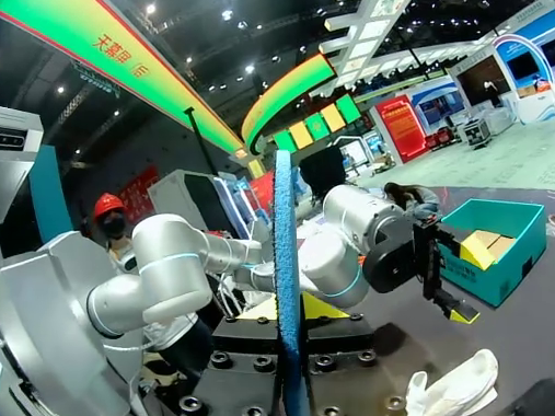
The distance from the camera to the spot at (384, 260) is 25.6 cm.
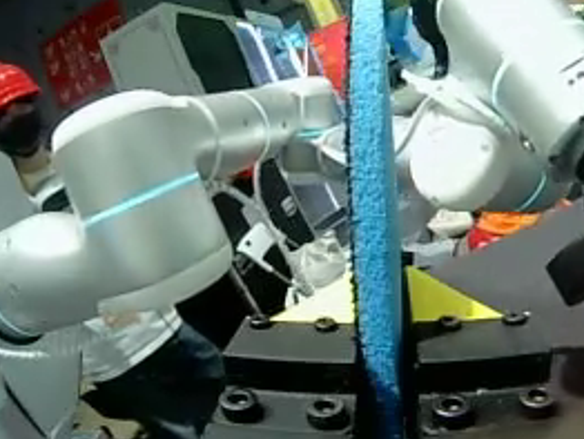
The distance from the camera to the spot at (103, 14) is 686.5 cm.
